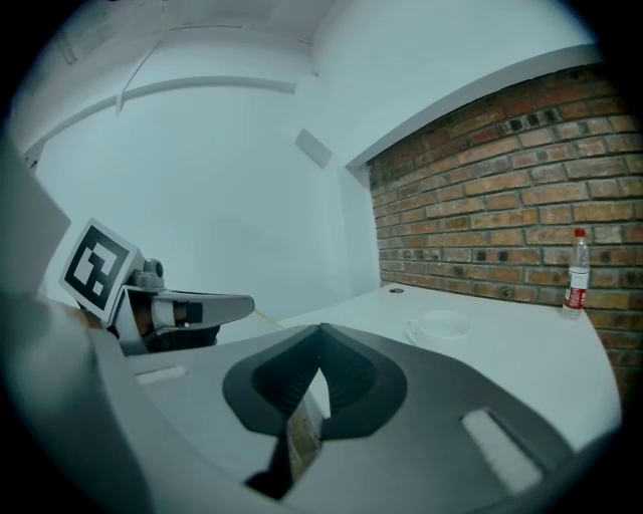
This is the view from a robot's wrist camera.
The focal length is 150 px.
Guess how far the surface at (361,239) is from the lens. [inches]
31.0 inches.
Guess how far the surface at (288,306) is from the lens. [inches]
30.2 inches.
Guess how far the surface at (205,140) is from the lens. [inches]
22.4 inches.
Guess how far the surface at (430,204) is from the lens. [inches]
20.6 inches.
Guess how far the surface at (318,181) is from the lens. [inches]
32.8 inches.
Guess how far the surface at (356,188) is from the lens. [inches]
30.6 inches.
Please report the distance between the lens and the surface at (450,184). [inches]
17.1 inches.
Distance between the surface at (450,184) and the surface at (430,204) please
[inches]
4.4 inches.
